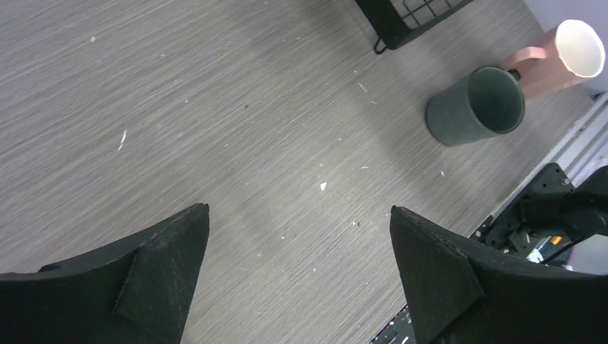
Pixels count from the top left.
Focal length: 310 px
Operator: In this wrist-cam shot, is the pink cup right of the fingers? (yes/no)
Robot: Yes.
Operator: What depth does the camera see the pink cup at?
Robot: About 0.387 meters.
